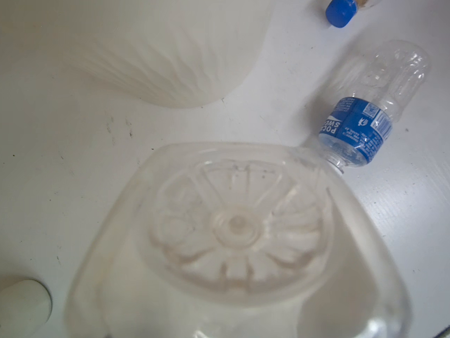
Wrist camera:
Give me the depth of the blue label near (357, 123). Give it in centimeters.
Answer:
23.8 cm
Is the blue label near (357, 123) more than 4 cm wide, edge to edge? Return a boolean.
Answer:
True
Please give distance of the blue label near (357, 123) from the bottle near (375, 93). Give it in centimeters.
Answer:
3.5 cm
